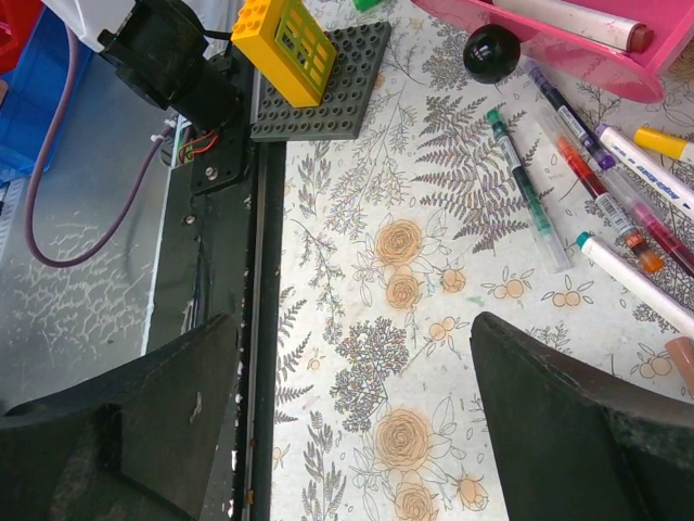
Ranking the surface at (196, 348) and the surface at (335, 255) by depth, the farther comes out as the surface at (335, 255).
Relative to the camera, the surface at (311, 475) sits at a depth of 34.0 centimetres.
Of the surface at (279, 341) and the surface at (631, 207), nearest the camera position is the surface at (631, 207).
